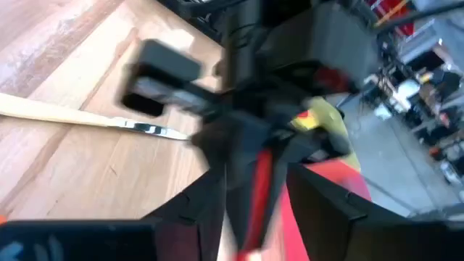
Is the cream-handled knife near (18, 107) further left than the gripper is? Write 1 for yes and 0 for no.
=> 1
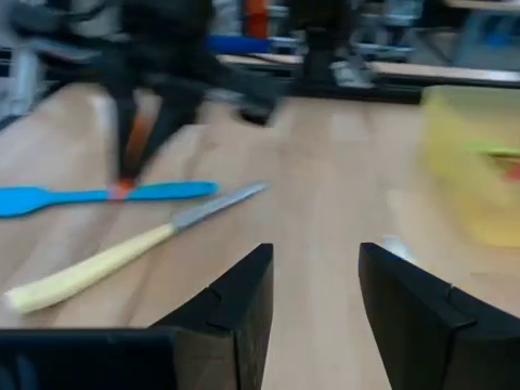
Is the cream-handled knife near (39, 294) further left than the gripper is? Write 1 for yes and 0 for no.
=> 1
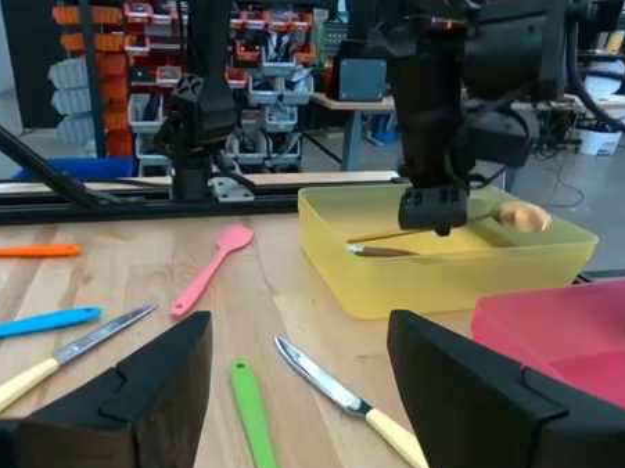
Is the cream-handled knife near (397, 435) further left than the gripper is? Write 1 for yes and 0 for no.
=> 0
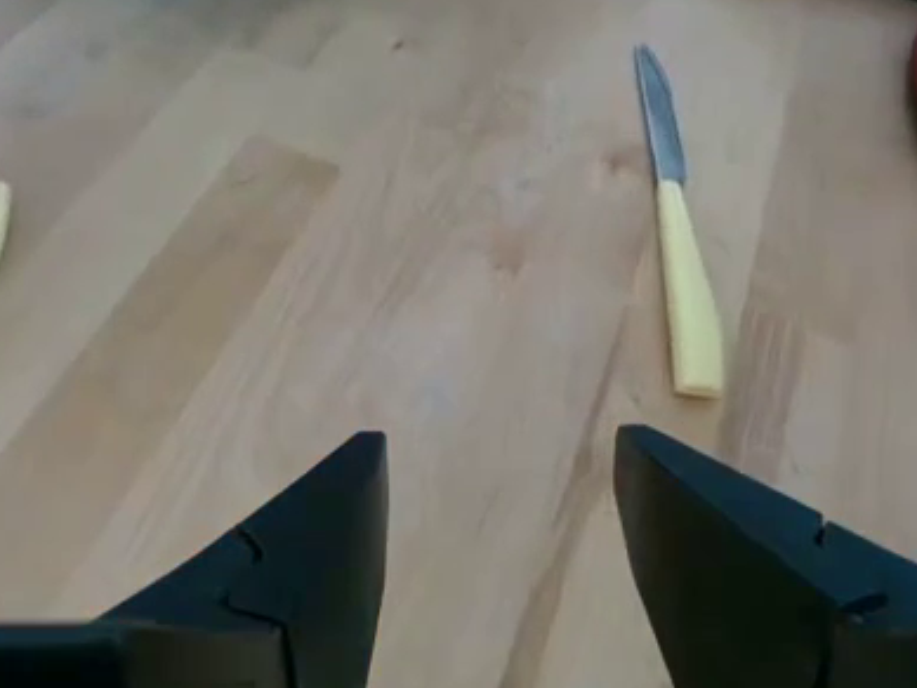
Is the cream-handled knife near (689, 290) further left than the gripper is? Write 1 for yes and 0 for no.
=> 0
